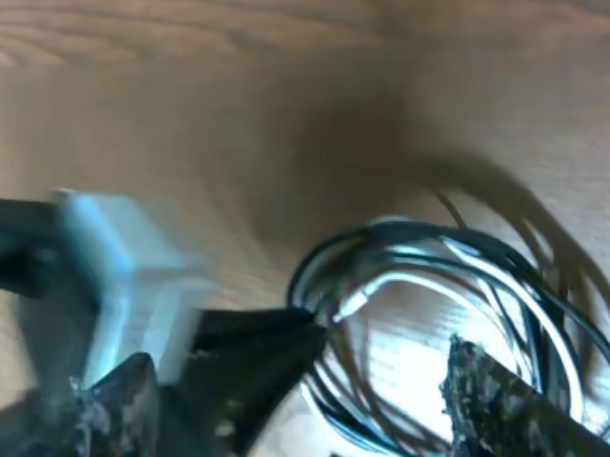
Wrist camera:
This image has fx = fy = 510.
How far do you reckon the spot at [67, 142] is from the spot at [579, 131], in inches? About 13.8 inches.
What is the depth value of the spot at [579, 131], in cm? About 19.7 centimeters.
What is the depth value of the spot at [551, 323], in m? About 0.205 meters.
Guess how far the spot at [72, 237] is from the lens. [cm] About 12.3 centimeters.
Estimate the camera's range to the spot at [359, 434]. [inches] About 10.6 inches.
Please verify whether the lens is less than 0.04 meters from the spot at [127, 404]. No.
